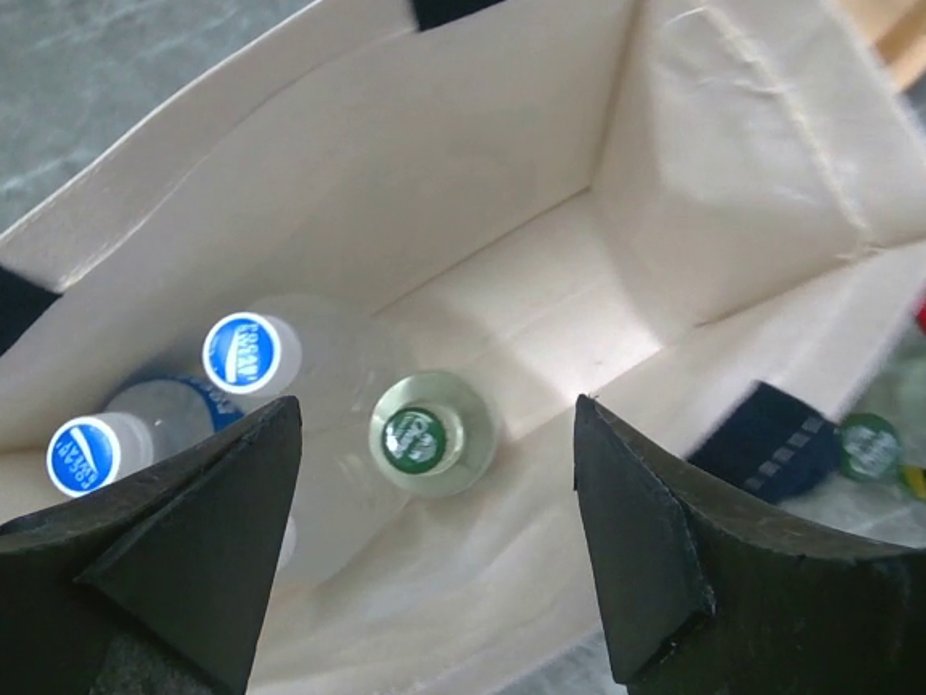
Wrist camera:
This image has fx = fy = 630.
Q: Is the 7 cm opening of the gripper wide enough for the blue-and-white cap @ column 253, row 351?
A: Yep
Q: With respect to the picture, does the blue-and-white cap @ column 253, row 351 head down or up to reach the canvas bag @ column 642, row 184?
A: Up
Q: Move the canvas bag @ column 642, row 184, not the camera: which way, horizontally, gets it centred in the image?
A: Left
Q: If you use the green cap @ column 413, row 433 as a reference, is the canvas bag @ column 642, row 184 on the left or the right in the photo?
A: Right
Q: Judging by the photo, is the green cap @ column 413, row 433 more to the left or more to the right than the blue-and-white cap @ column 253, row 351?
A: Right
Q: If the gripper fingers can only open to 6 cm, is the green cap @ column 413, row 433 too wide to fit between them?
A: Nope
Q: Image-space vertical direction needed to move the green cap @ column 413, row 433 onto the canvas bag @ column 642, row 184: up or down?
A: Up
